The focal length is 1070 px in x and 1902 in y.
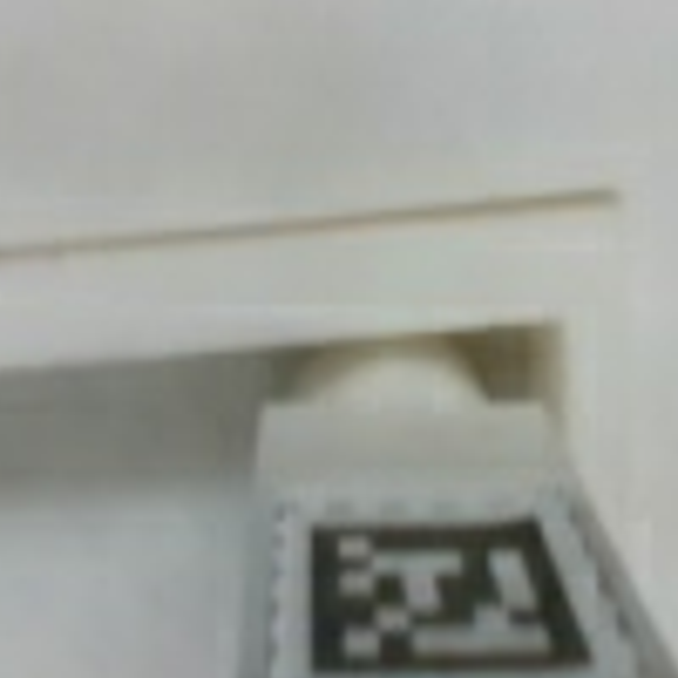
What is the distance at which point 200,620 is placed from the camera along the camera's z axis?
0.485 feet

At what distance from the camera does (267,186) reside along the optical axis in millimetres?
116

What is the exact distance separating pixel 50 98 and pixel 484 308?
0.048 metres

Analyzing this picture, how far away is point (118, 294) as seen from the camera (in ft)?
0.384

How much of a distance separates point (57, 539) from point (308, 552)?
67 millimetres

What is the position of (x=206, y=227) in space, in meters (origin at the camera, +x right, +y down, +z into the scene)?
(-0.014, -0.007, 0.116)

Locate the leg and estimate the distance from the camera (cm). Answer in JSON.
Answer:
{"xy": [464, 620], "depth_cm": 8.1}

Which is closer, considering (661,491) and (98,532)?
(661,491)

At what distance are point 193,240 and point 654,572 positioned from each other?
2.20 inches

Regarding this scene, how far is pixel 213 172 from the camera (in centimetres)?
11.6

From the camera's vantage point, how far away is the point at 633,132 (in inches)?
4.55

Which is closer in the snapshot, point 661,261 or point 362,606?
point 362,606

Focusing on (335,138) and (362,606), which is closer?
(362,606)

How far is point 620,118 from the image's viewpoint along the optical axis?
0.379 ft

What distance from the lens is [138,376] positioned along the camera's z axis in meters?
0.145

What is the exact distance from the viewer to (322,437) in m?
0.113

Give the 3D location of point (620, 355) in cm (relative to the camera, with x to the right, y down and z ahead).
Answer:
(3.1, 0.1, 11.8)

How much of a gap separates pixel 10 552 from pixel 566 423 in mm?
76

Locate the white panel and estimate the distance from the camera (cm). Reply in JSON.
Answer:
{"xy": [166, 77], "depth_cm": 11.5}
